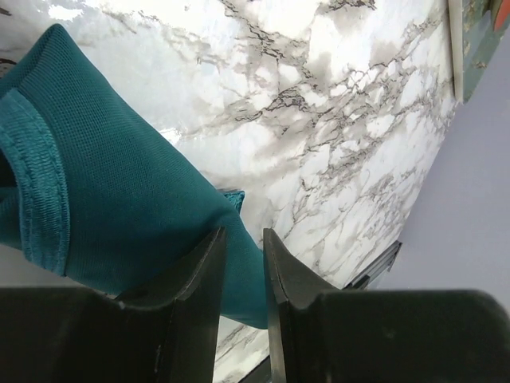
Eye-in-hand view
- side offset from the fingertips to the cloth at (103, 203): 4.6cm left
- depth reading for the cloth: 10.6cm
